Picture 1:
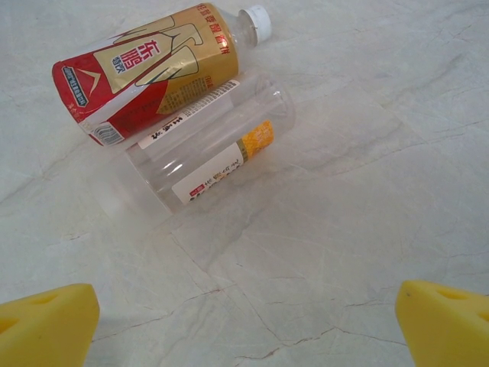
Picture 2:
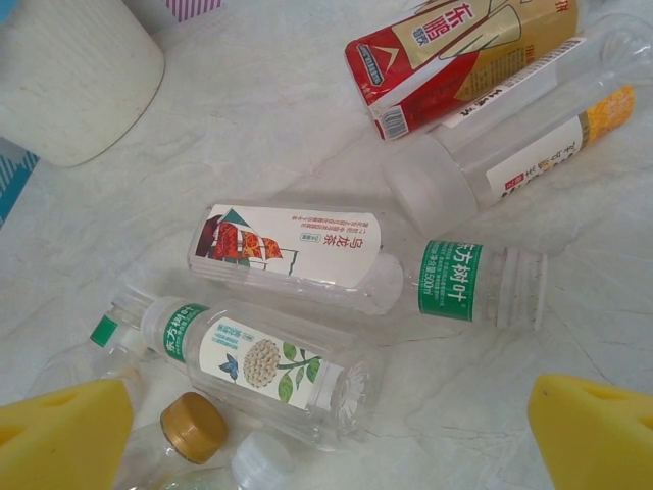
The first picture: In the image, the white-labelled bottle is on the left.
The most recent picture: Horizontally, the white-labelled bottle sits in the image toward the right.
